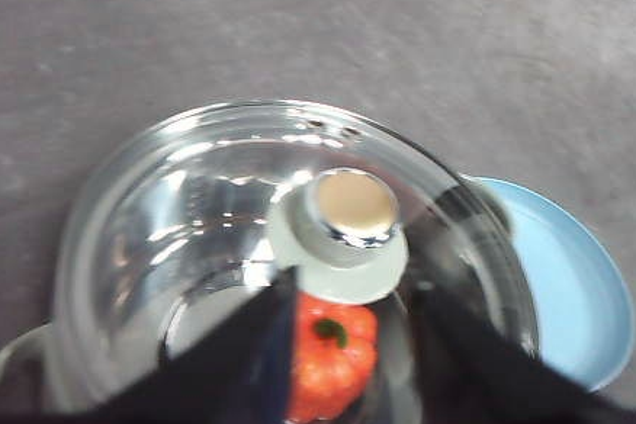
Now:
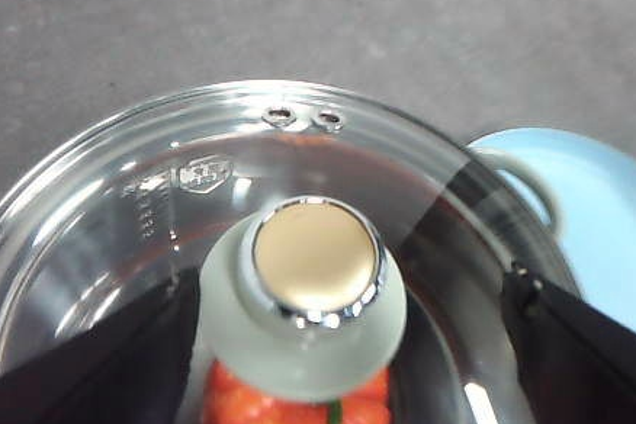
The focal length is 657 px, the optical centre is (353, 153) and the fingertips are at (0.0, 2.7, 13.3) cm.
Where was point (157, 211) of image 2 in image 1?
[203, 194]
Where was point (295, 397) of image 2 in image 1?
[329, 300]
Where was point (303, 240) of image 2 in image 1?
[348, 194]
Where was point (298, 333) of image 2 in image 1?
[337, 254]
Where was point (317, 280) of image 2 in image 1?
[354, 220]
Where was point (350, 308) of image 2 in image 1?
[373, 239]
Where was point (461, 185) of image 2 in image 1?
[446, 202]
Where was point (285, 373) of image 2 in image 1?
[322, 285]
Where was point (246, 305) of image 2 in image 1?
[300, 236]
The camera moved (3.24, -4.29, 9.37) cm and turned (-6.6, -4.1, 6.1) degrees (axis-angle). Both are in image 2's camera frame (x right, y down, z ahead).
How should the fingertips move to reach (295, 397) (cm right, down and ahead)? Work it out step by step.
Match in image 1: (329, 300)
Lens distortion: small
With the camera's turn undone = (329, 300) rotated by (6.6, 4.1, -6.1) degrees = (388, 222)
Disparity in y = 222 - 397 = -175 px
Pixels from centre = 222 - 153 = 69 px
Depth = (focal length * move down - pixels from centre * move ahead) / disparity = (657 * (-4.29) - 69 * 9.37) / (-175) = (-2818.53 - 646.53) / (-175) = -3465.06 / (-175) = 19.8 cm
Right of the camera = (x - centre x) * depth / focal length = (295 - 353) * 19.8 / 657 = -1.7 cm
Down from the camera = (y - centre y) * depth / focal length = (397 - 153) * 19.8 / 657 = 7.4 cm
Offset = (right, down, depth) - fingertips = (-1.7, 7.4, 19.8) - (0.0, 2.7, 13.3) = (-1.7, 4.7, 6.5) cm
Between the fingers? no
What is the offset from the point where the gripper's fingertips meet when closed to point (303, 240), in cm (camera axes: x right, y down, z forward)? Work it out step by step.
Match in image 1: (348, 194)
Lens distortion: small
With the camera's turn undone = (348, 194) rotated by (6.6, 4.1, -6.1) degrees = (395, 116)
Disparity in y = 116 - 240 = -124 px
Pixels from centre = 116 - 153 = -37 px
Depth = (focal length * move down - pixels from centre * move ahead) / disparity = (657 * (-4.29) - (-37) * 9.37) / (-124) = (-2818.53 - (-346.69)) / (-124) = -2471.84 / (-124) = 19.9 cm
Right of the camera = (x - centre x) * depth / focal length = (303 - 353) * 19.9 / 657 = -1.5 cm
Down from the camera = (y - centre y) * depth / focal length = (240 - 153) * 19.9 / 657 = 2.6 cm
Offset = (right, down, depth) - fingertips = (-1.5, 2.6, 19.9) - (0.0, 2.7, 13.3) = (-1.5, -0.1, 6.6) cm
Between the fingers? no
